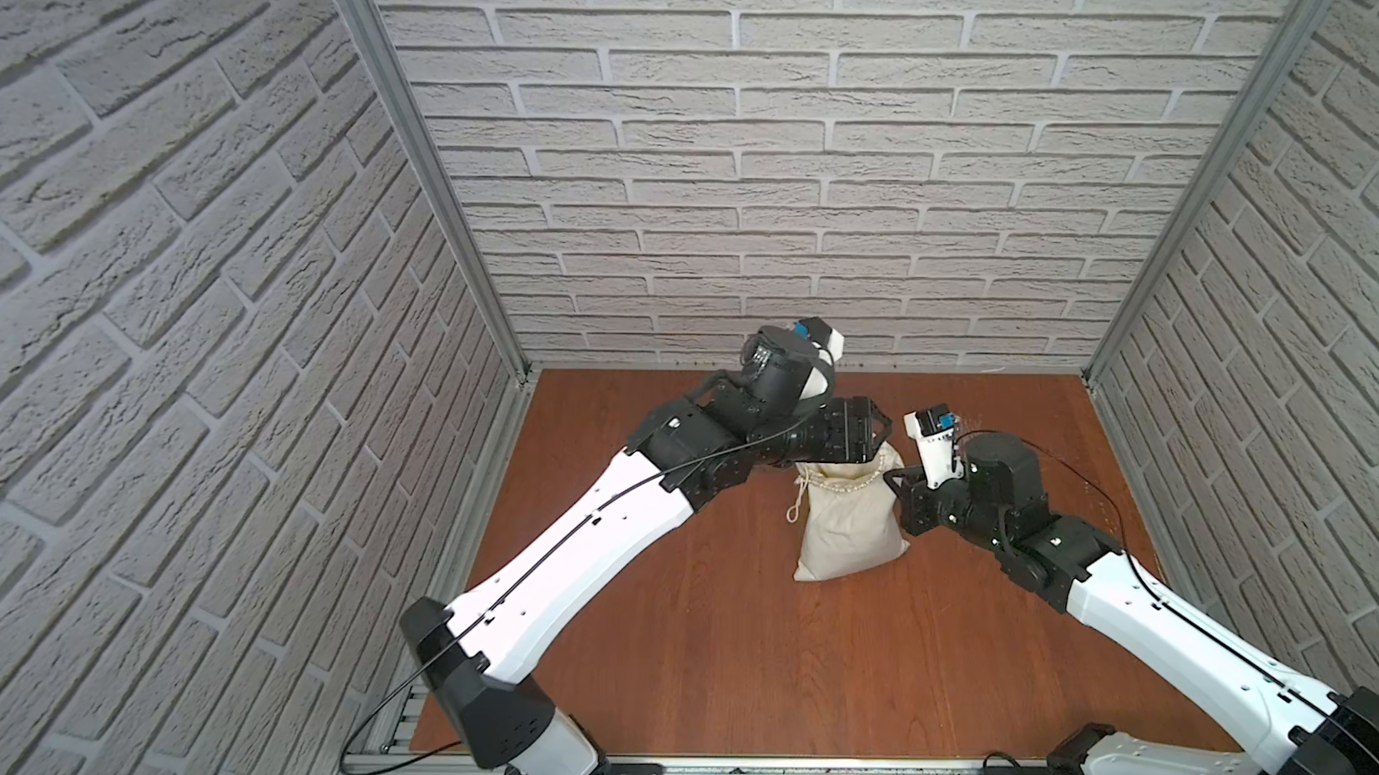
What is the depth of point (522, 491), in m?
1.045
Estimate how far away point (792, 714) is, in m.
0.822
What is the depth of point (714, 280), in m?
1.105
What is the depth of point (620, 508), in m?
0.449
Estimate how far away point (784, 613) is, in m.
0.907
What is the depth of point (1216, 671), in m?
0.455
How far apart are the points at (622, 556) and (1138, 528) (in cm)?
91.6
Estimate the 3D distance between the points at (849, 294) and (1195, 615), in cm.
77.7
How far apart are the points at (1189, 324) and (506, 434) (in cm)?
122.9
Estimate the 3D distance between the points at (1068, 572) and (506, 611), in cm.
46.4
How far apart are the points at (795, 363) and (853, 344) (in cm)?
74.7
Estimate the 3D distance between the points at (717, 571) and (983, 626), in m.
0.410
